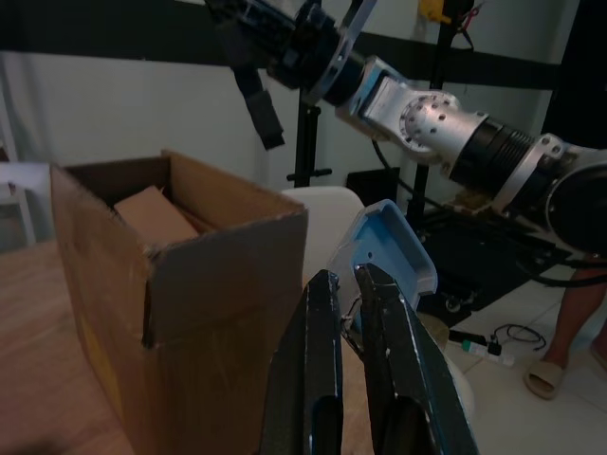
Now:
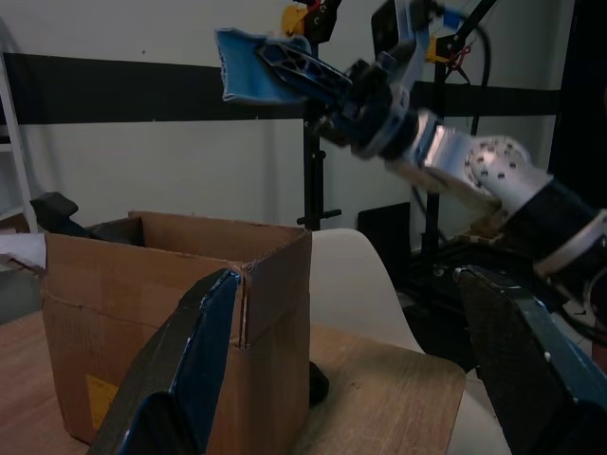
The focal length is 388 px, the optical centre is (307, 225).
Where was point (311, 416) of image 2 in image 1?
hidden
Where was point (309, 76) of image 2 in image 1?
moved
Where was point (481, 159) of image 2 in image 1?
moved
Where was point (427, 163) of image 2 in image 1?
moved
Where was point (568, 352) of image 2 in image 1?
on the gripper
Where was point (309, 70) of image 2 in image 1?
moved
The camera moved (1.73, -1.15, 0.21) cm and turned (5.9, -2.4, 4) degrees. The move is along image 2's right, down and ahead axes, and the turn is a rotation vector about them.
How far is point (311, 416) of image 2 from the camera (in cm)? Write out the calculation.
Match in image 1: hidden, so can't triangulate
Depth by eye: about 40.5 cm
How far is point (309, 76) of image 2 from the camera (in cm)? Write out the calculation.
Match in image 1: it moved, so can't triangulate
Depth by eye: about 26.9 cm
